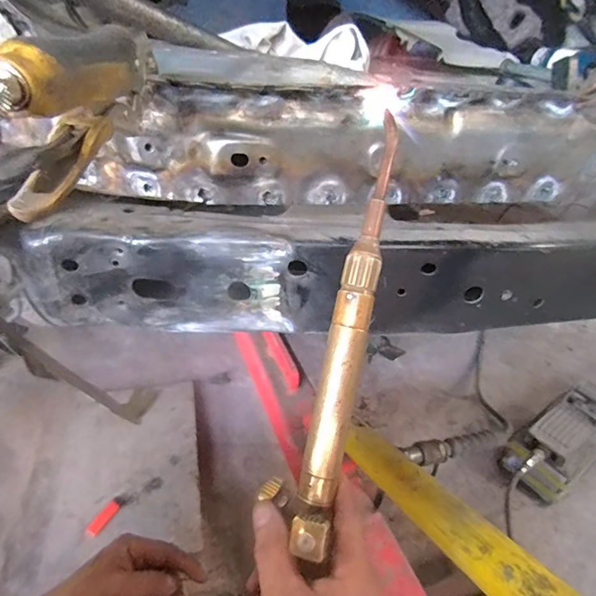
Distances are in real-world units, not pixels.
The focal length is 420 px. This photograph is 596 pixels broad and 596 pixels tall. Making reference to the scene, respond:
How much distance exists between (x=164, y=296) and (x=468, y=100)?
327mm

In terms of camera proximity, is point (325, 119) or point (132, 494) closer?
point (325, 119)

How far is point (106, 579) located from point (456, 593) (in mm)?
554

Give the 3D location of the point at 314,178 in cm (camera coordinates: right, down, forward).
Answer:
(1.4, -10.6, 37.7)

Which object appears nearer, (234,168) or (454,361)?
(234,168)

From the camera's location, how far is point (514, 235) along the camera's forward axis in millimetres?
401

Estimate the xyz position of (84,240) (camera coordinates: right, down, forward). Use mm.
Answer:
(-195, -52, 388)

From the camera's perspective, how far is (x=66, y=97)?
17.5cm

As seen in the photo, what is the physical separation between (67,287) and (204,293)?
0.133 meters

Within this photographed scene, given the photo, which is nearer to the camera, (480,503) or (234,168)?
(234,168)

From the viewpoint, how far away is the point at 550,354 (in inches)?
50.20

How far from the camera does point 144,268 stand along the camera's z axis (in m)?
0.399

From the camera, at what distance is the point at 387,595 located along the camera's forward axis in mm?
612

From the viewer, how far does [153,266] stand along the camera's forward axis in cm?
39.7

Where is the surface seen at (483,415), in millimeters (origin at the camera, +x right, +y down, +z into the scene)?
(479, 303, 1096)

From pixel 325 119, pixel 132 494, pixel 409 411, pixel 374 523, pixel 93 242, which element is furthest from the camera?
pixel 409 411

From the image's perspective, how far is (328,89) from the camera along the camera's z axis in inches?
13.09

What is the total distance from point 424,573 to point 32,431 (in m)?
0.917

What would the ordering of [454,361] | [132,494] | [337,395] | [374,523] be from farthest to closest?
[454,361]
[132,494]
[374,523]
[337,395]

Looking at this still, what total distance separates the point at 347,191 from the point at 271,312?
0.466 feet

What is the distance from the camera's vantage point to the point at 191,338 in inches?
48.37

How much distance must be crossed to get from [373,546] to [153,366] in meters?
0.761

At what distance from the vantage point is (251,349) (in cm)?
102.5
